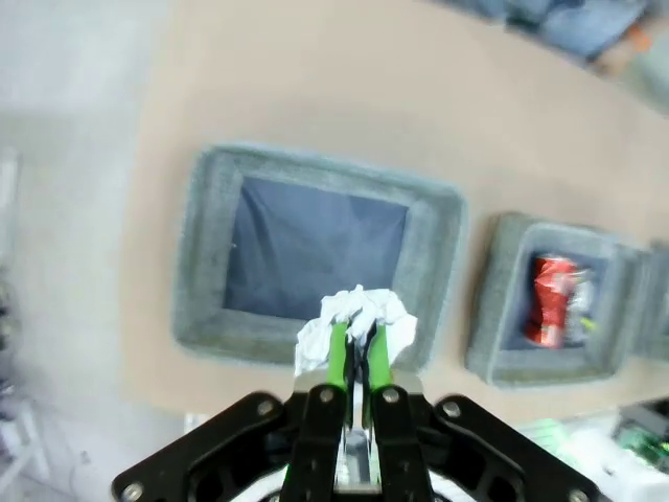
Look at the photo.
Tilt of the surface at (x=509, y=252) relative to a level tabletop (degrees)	87 deg
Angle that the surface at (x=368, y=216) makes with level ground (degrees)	3 deg
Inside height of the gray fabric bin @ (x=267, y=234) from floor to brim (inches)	3.1 in
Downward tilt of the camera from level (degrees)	80 deg
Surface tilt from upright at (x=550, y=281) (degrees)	76 deg
